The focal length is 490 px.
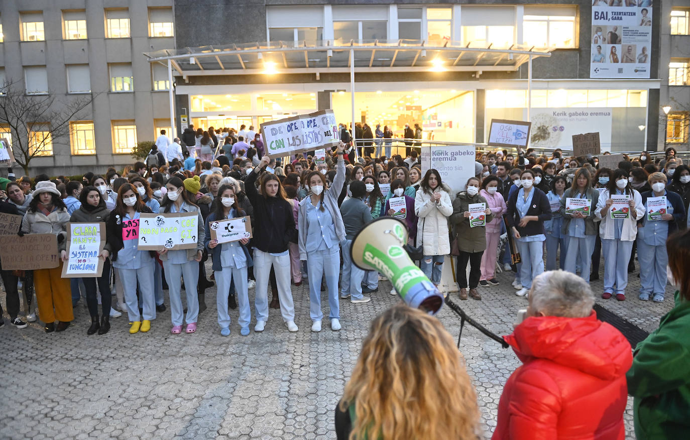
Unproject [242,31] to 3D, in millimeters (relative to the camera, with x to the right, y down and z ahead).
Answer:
(-5214, -9548, 24906)

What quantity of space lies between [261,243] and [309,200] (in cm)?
87

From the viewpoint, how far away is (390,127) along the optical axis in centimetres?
3002

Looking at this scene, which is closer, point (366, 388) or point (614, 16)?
point (366, 388)

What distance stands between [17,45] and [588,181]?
3520 cm

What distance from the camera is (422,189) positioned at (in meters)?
7.77

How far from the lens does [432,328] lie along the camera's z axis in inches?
73.2

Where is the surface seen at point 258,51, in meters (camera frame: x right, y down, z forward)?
(-3.52, -6.86, 20.05)

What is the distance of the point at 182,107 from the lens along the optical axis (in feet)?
82.3

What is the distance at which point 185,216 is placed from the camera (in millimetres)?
6637

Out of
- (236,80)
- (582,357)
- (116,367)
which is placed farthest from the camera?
(236,80)

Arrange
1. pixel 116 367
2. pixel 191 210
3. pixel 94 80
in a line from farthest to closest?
pixel 94 80
pixel 191 210
pixel 116 367

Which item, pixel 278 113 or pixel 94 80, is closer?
pixel 278 113

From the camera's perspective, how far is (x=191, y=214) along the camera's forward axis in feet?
21.9

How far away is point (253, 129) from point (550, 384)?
2280 centimetres

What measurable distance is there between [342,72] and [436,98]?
5764mm

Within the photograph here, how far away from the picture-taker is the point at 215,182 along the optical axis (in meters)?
8.44

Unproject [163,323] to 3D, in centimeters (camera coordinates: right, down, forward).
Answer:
(-265, 151, 717)

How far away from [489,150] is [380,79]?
7.18m

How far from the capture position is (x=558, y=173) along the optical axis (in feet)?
38.7

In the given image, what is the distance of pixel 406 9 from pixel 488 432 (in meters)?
24.8

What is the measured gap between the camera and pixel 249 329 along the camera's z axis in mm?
6707
